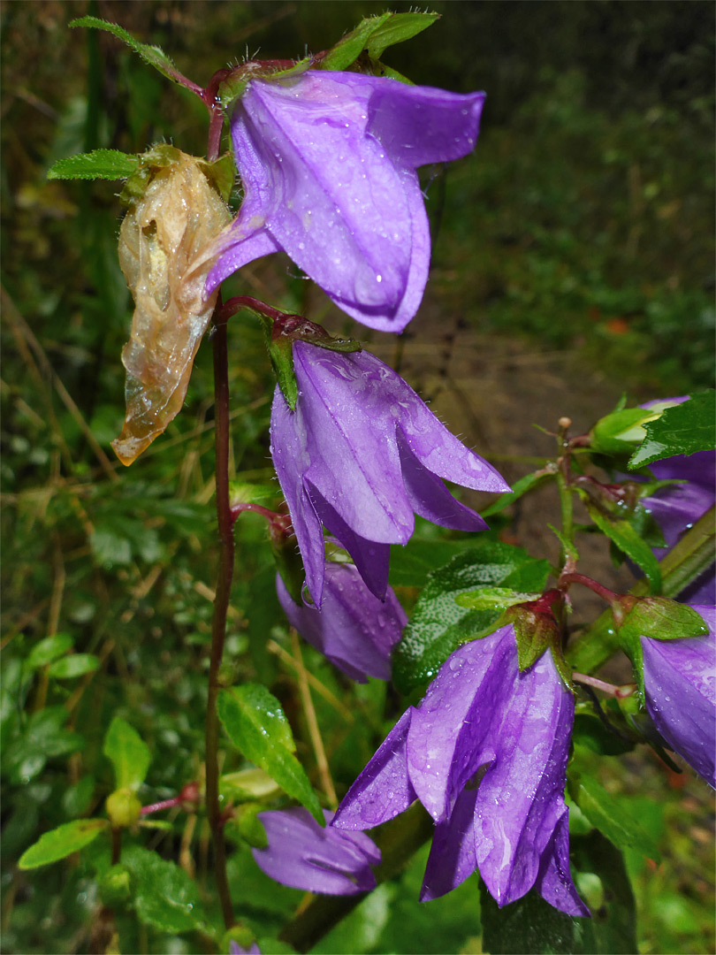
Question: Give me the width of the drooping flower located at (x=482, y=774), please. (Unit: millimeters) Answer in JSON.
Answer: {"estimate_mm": 35}

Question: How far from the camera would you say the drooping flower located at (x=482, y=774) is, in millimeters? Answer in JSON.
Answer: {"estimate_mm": 126}

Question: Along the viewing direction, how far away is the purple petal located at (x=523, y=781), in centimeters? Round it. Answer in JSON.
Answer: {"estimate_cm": 12}

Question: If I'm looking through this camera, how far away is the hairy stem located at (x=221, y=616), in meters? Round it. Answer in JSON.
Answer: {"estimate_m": 0.14}

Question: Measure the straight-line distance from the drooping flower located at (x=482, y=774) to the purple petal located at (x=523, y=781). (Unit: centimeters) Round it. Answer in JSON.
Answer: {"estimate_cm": 1}

